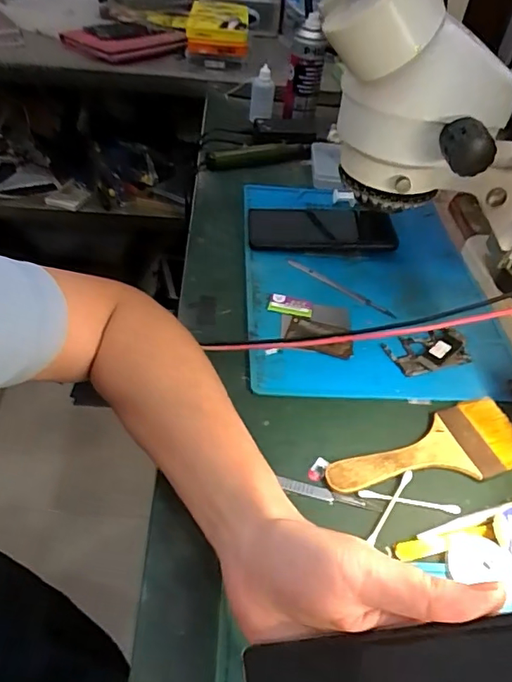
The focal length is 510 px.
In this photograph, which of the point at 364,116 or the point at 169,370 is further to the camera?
the point at 364,116

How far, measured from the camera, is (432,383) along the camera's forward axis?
43.9 centimetres

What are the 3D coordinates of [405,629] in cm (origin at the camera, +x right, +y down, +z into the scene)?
(6.4, 12.3, 21.5)

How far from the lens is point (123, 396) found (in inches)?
14.13

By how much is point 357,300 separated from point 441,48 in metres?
0.243

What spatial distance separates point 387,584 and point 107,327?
10.00 inches

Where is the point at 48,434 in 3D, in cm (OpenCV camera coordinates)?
(-50.5, 22.6, 122.8)

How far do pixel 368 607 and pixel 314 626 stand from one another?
31 mm

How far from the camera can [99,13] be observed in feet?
3.395

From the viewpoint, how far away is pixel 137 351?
1.180 ft

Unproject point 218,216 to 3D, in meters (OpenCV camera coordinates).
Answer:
(-0.045, -0.150, 0.608)

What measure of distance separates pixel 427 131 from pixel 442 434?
0.231 metres

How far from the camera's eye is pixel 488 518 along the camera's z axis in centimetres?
34.8

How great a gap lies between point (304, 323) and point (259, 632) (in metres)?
0.284

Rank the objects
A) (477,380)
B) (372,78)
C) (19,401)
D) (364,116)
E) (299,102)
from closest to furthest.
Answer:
(372,78) < (364,116) < (477,380) < (299,102) < (19,401)

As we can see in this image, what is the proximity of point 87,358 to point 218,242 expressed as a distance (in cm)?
24.9

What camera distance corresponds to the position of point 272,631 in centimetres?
24.5

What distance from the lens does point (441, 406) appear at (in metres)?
0.423

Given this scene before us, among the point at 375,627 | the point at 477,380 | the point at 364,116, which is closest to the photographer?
the point at 375,627

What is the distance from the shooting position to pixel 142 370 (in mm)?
354

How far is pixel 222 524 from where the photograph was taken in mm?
280

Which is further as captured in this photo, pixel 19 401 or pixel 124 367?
pixel 19 401
